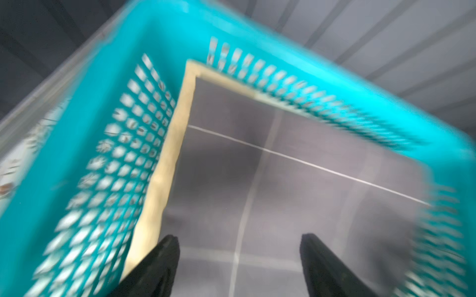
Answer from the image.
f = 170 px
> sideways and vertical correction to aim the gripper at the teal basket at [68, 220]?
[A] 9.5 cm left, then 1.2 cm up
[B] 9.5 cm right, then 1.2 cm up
[A]
